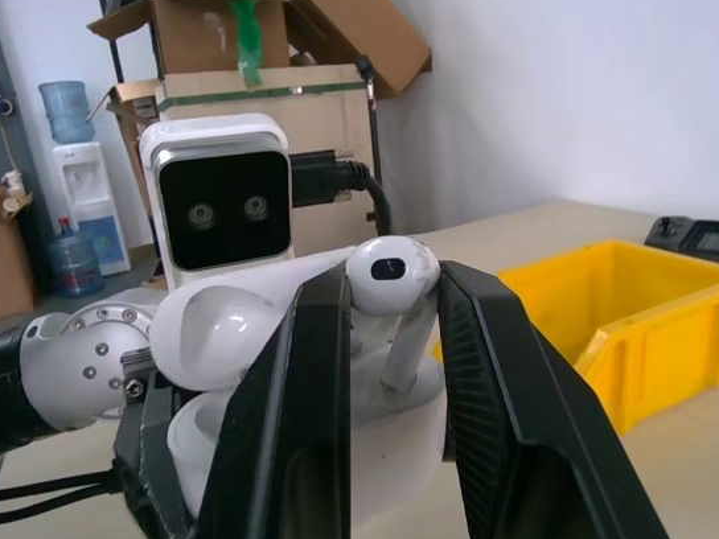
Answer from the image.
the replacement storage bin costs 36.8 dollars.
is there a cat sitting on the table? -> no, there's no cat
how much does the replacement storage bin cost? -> 36.8 dollars
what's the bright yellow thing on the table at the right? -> it's an open plastic bin.
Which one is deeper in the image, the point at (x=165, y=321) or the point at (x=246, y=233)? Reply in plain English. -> Given the point at (x=246, y=233) and the point at (x=165, y=321), the farther one from the lens is the point at (x=246, y=233).
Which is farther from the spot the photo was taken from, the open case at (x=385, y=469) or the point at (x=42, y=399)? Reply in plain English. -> Of the open case at (x=385, y=469) and the point at (x=42, y=399), the more remote from the camera is the point at (x=42, y=399).
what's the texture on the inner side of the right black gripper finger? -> it has a row of fine ridges along it.
